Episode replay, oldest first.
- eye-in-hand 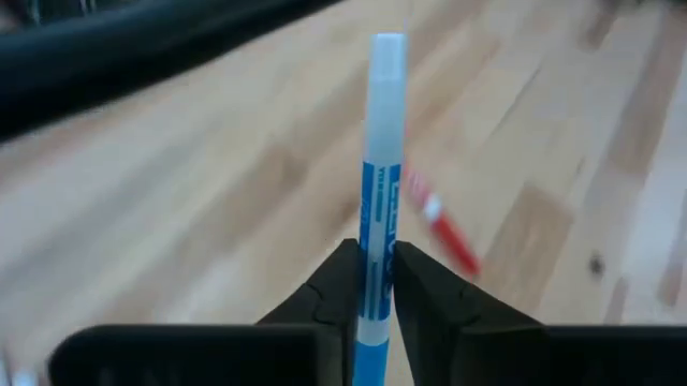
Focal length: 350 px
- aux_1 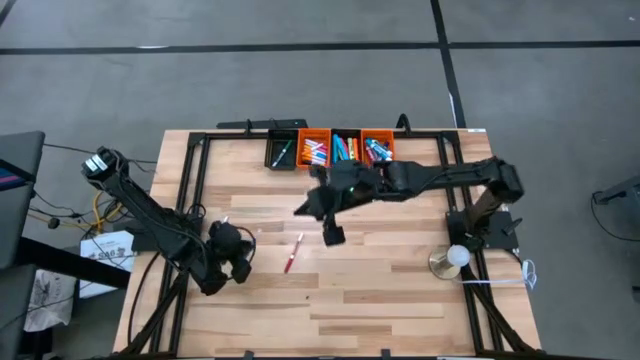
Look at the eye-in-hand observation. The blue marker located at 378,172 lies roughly 0.032 meters from the fingertips.
